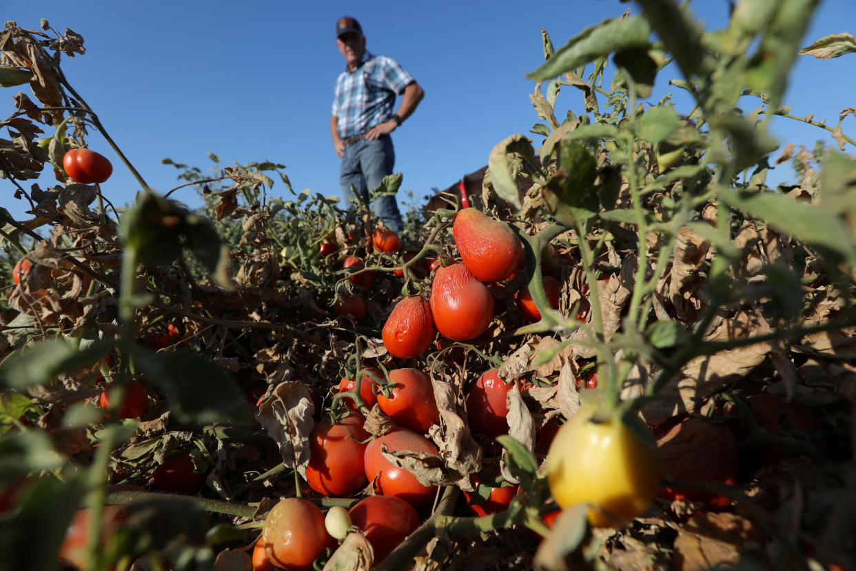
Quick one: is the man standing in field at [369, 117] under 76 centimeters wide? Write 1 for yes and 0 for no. 1
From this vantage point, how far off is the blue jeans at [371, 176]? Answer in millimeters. 2770 millimeters.
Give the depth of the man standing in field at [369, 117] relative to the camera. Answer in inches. 124.7 inches.
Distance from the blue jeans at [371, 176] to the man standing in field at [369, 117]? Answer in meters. 0.596 meters.
